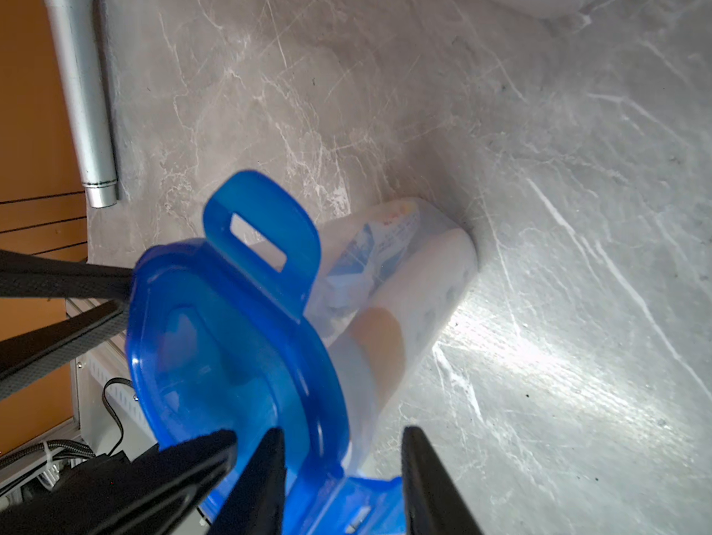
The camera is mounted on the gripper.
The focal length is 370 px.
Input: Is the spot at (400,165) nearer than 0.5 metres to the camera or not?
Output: Yep
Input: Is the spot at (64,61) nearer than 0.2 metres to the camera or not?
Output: Nope
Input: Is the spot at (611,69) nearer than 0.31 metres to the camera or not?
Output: Yep
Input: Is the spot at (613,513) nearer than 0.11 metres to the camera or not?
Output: Nope
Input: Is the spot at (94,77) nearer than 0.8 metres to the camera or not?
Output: Yep
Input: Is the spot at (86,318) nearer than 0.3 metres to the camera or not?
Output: Yep
